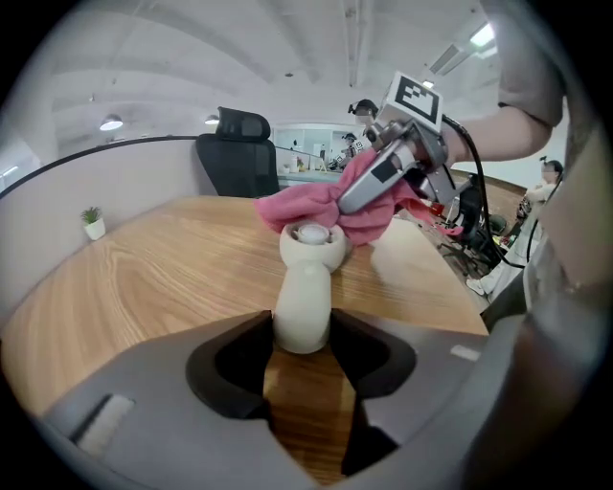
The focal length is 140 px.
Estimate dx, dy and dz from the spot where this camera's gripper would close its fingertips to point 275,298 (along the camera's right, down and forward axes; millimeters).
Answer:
(-35, -1, 21)

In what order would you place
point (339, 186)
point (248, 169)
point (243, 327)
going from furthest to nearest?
point (248, 169) > point (339, 186) > point (243, 327)

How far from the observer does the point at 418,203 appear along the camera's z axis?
159 millimetres

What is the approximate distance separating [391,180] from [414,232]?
0.23 meters

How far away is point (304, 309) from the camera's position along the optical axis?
0.304ft

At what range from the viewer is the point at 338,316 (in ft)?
0.28

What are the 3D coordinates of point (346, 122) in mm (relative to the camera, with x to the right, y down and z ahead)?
(1384, -3977, 3813)

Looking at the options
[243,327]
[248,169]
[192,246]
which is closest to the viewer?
[243,327]

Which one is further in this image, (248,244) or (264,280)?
(248,244)

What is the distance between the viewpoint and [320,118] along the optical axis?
3.95 m

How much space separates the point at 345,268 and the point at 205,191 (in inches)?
28.50

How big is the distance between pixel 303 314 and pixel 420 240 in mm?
295

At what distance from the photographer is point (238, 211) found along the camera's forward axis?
12.88 inches

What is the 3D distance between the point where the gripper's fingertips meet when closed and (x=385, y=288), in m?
0.09

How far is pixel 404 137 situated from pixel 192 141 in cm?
74.3

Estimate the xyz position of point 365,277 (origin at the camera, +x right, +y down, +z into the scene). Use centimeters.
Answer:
(7.3, 4.1, 16.1)

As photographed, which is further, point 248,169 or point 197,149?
point 248,169

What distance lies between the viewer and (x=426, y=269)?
17.3 cm

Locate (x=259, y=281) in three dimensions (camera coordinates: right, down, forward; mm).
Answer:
(-48, 41, 147)

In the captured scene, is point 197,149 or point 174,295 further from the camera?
point 197,149

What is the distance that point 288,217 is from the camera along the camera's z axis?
15.9cm

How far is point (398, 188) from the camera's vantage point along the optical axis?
15.4 cm

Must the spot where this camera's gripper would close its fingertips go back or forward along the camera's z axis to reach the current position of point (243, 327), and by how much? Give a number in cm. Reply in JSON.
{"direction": "back", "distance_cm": 4.1}

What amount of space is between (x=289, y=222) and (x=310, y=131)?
5.76m

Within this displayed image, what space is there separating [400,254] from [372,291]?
109 mm

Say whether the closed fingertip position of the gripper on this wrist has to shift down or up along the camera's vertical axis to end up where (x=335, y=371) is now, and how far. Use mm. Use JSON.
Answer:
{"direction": "down", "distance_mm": 35}

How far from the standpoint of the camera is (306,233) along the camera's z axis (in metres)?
0.13
